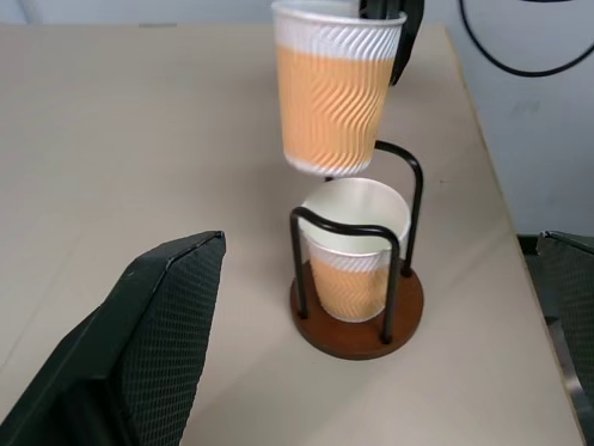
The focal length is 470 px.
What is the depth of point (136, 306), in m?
0.067
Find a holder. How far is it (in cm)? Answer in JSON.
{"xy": [373, 338], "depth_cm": 33.4}
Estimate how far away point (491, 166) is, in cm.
47.2
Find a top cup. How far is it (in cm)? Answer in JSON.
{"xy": [336, 55], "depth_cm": 23.9}
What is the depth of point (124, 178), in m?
0.471
